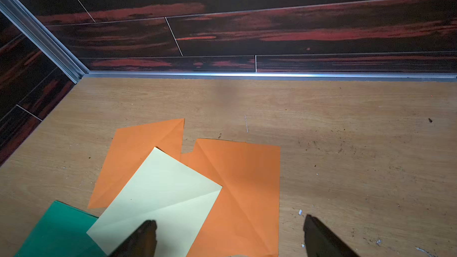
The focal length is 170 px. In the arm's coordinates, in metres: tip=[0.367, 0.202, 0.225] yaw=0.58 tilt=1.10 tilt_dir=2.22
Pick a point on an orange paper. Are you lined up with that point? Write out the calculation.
Orange paper: at (239, 229)
Where the gripper would land if lowered straight down: (247, 251)
Gap right in the image ≈ -0.012 m
Gap up in the image ≈ 0.029 m
Image right, in the arm's axes = (cos(yaw), sin(yaw)) = (cos(0.58), sin(0.58)) = (0.836, 0.548)
Image up, in the arm's axes = (-sin(yaw), cos(yaw)) = (-0.548, 0.836)
Move = gap right × image right + gap up × image up = -0.012 × (0.836, 0.548) + 0.029 × (-0.548, 0.836) = (-0.026, 0.018) m
Target = tip + move = (0.367, 0.202) + (-0.026, 0.018) = (0.341, 0.220) m
Distance to move = √((-0.026)² + 0.018²) = 0.032 m
Lined up (within 0.02 m)? 0.032 ≥ 0.02, so no
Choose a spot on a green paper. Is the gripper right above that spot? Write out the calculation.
Green paper: at (59, 254)
Where the gripper would land if lowered straight down: (247, 251)
Gap right in the image ≈ -0.343 m
Gap up in the image ≈ -0.003 m
Image right, in the arm's axes = (cos(yaw), sin(yaw)) = (cos(0.58), sin(0.58)) = (0.836, 0.548)
Image up, in the arm's axes = (-sin(yaw), cos(yaw)) = (-0.548, 0.836)
Move = gap right × image right + gap up × image up = -0.343 × (0.836, 0.548) + (-0.003) × (-0.548, 0.836) = (-0.285, -0.190) m
Target = tip + move = (0.367, 0.202) + (-0.285, -0.190) = (0.082, 0.012) m
Distance to move = √((-0.285)² + (-0.190)²) = 0.343 m
Lined up (within 0.02 m)? 0.343 ≥ 0.02, so no
